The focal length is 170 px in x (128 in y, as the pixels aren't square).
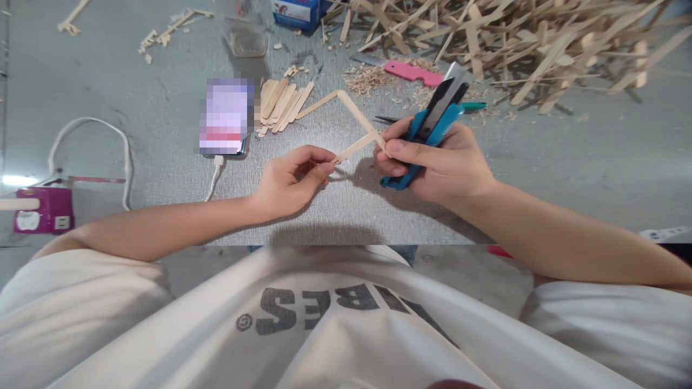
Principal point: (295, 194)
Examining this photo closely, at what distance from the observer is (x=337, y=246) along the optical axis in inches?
13.18

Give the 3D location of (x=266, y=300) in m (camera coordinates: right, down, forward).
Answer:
(-0.033, 0.162, 0.200)

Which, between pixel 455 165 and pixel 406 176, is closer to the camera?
pixel 455 165

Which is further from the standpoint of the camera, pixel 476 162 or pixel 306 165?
pixel 306 165

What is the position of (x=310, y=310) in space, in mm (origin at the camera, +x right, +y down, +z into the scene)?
(16, 170, 192)

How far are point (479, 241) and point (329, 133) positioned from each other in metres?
0.309

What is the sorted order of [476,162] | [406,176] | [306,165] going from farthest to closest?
[306,165], [406,176], [476,162]

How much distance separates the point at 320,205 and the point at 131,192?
31.8 cm

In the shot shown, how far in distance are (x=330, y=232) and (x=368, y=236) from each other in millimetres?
57

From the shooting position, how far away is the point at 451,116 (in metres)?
0.137

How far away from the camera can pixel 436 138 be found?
0.153 m

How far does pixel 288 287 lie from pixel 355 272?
101 millimetres

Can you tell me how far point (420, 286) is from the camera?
0.700 feet

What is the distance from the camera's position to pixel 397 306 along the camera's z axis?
6.81 inches

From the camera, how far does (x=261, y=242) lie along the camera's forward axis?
0.277 m

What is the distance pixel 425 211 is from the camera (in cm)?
26.2

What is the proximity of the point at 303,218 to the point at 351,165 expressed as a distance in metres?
0.132

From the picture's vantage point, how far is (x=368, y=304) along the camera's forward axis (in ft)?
0.588

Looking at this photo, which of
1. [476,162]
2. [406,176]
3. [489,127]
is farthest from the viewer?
[489,127]

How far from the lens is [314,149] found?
186 mm

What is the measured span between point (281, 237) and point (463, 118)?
1.202ft

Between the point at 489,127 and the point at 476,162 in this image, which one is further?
the point at 489,127

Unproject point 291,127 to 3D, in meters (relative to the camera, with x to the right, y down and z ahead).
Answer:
(-0.007, -0.140, 0.277)
